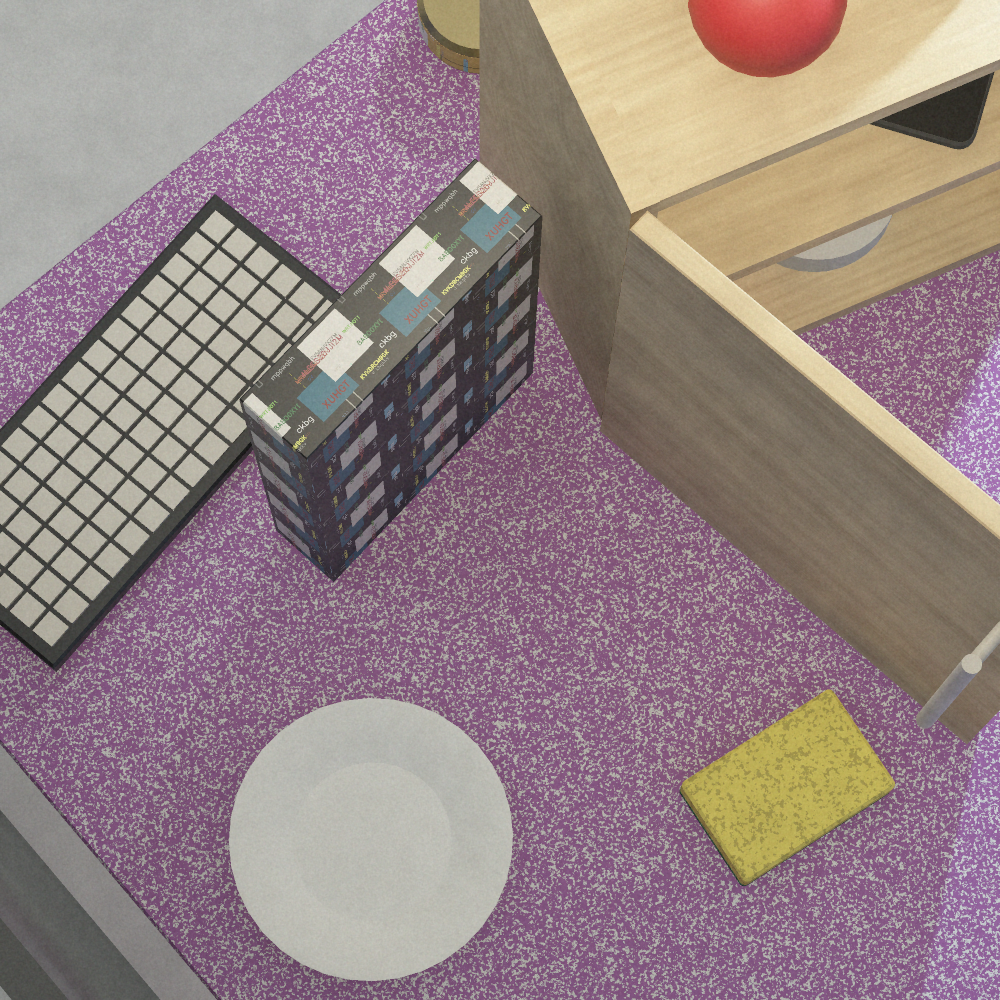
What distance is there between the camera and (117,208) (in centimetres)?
267.7

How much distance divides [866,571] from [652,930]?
0.900 ft

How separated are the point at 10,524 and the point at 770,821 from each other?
508 millimetres

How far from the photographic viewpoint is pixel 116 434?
1.806 meters

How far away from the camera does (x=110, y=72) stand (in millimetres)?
2711

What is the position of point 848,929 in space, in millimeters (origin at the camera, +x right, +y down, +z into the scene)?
(213, 263, 1747)

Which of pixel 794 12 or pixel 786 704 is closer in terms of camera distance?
pixel 794 12

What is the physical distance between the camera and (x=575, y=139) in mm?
1527

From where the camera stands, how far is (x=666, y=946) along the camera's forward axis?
174.4 cm

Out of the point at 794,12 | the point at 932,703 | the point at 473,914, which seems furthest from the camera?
the point at 473,914

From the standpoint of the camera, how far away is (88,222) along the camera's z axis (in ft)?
8.769

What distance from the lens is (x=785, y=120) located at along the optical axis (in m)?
1.478

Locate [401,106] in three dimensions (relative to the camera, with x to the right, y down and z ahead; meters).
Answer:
(-0.065, -0.260, 1.882)

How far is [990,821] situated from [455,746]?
1.097 feet

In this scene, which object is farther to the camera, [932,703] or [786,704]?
[786,704]

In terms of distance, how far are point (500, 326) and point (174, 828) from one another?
37.7 cm

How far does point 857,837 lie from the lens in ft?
5.779
